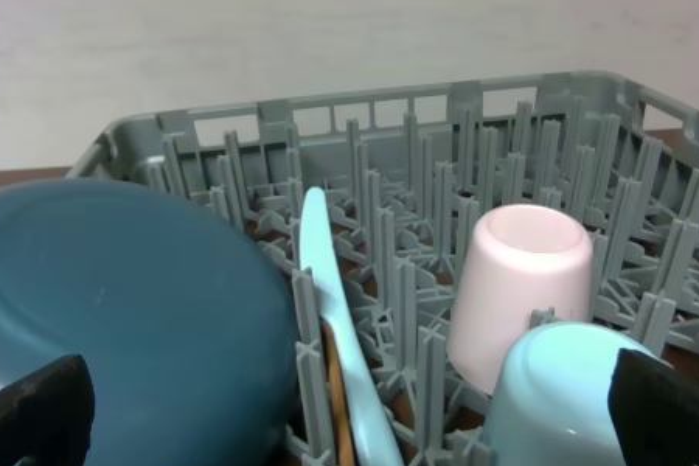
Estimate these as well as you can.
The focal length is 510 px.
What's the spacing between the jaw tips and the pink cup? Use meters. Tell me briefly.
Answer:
That's about 0.158 metres.
